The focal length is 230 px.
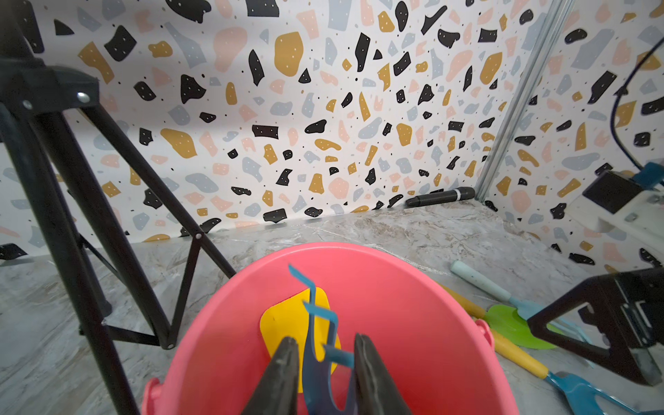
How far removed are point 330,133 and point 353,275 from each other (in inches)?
14.25

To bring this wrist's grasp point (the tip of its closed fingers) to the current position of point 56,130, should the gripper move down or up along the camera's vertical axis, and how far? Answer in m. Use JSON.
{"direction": "up", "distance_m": 0.108}

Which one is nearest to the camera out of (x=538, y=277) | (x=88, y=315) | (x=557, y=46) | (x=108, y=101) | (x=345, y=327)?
(x=88, y=315)

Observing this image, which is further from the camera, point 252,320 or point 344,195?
point 344,195

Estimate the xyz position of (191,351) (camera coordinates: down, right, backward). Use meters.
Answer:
(0.079, -0.086, -0.146)

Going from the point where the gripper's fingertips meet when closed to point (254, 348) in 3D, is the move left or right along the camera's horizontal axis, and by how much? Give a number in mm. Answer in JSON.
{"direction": "left", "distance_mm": 68}

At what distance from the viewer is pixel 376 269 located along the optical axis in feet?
0.750

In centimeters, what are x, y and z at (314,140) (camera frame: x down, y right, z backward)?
(-15.6, -3.0, -51.4)

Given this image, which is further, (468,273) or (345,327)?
(468,273)

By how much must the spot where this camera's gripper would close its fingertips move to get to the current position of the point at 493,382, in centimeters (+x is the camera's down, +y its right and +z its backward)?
(4.5, 10.2, -4.8)

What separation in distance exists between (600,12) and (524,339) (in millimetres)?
646

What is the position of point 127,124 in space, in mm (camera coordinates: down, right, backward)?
(-146, -341, -394)

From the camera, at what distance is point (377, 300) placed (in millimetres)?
235

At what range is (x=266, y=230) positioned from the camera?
0.522 metres

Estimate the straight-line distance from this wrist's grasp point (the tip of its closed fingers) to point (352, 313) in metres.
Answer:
0.164

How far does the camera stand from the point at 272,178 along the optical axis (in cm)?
52.2

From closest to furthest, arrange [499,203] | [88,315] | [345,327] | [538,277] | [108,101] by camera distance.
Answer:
[88,315] < [345,327] < [108,101] < [538,277] < [499,203]

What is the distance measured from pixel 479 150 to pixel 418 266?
43.8 centimetres

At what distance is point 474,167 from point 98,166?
2.966ft

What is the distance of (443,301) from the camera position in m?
0.188

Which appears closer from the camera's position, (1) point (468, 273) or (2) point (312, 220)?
(1) point (468, 273)

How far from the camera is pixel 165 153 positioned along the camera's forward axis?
1.421 ft

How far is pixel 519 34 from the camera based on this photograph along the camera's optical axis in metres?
0.554

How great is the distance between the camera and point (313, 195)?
57.4 centimetres

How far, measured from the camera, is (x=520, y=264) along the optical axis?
496mm

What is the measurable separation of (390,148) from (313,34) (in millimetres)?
289

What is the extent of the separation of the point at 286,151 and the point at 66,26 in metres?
0.346
